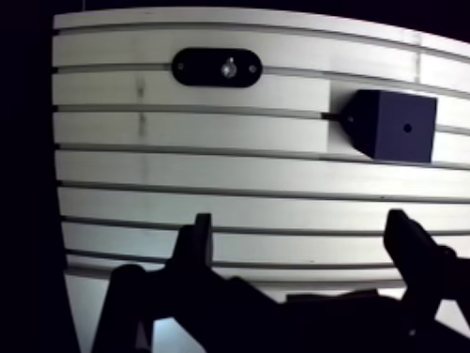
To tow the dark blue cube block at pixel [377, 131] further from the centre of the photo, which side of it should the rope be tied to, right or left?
right

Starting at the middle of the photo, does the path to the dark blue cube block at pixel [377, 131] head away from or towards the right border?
towards

